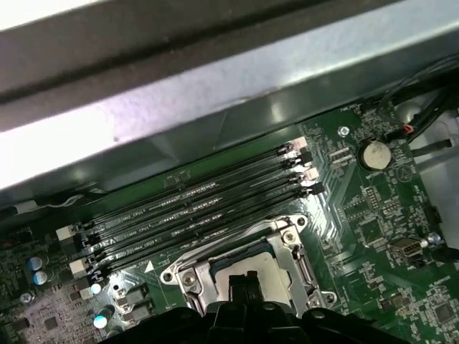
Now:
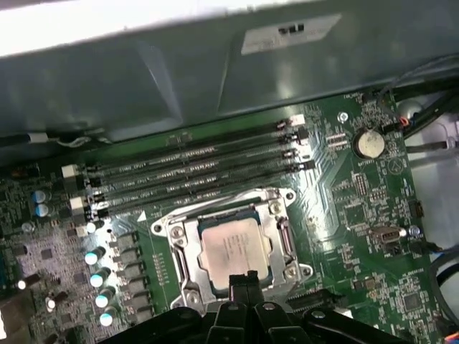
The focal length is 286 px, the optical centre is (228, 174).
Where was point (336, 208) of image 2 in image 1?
[350, 227]
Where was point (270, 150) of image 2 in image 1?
[274, 176]
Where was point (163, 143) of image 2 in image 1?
[161, 186]
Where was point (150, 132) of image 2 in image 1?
[145, 176]
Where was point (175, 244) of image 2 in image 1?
[188, 291]
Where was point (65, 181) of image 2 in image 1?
[62, 244]
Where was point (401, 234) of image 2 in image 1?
[422, 245]
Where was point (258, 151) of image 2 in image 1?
[262, 180]
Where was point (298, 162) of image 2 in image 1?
[305, 185]
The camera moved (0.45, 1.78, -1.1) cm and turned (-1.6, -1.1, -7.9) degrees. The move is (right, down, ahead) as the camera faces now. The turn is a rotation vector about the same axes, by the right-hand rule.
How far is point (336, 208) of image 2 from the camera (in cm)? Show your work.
Match in image 1: (350, 227)
Lens distortion: small
With the camera's turn undone = (350, 227) rotated by (1.6, 1.1, 7.9) degrees = (348, 236)
Shift in y = 236 - 208 = 28 px
Pixels from centre = 236 - 174 = 62 px
Depth = (focal length * move down - pixels from centre * move ahead) / shift = (286 * 1.78 - 62 * (-1.1)) / 28 = (509.08 - (-68.2)) / 28 = 577.28 / 28 = 20.6 cm
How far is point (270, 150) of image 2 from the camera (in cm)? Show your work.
Match in image 1: (274, 176)
Lens distortion: small
With the camera's turn undone = (274, 176) rotated by (1.6, 1.1, 7.9) degrees = (279, 175)
Shift in y = 175 - 150 = 25 px
Pixels from centre = 175 - 174 = 1 px
Depth = (focal length * move down - pixels from centre * move ahead) / shift = (286 * 1.78 - 1 * (-1.1)) / 25 = (509.08 - (-1.1)) / 25 = 510.18 / 25 = 20.4 cm
